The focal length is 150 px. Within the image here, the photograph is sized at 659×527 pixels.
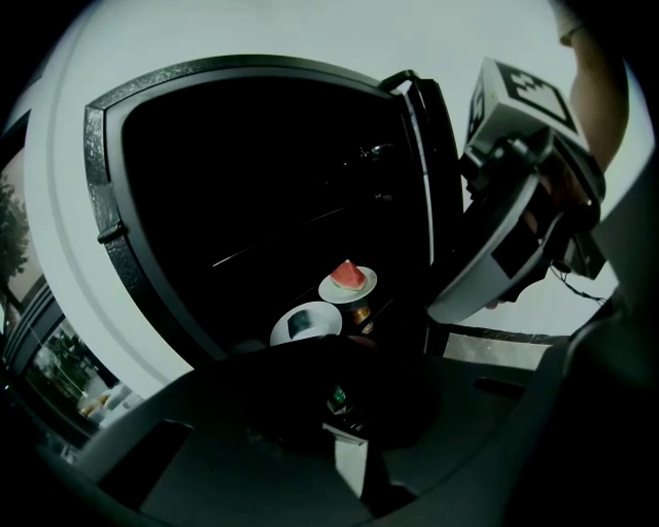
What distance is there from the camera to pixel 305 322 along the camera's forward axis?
0.283 meters

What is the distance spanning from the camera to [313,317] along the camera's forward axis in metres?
0.299

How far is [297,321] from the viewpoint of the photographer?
0.291 m

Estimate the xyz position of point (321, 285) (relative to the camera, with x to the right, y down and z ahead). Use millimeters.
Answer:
(-29, 63, 407)

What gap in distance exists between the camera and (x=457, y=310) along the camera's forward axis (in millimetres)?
72

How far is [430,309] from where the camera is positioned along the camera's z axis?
7.9 centimetres

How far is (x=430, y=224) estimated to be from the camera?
0.260m

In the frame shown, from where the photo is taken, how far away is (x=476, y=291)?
63 millimetres

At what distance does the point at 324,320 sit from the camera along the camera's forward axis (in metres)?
0.297

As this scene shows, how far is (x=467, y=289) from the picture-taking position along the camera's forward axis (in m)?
0.065
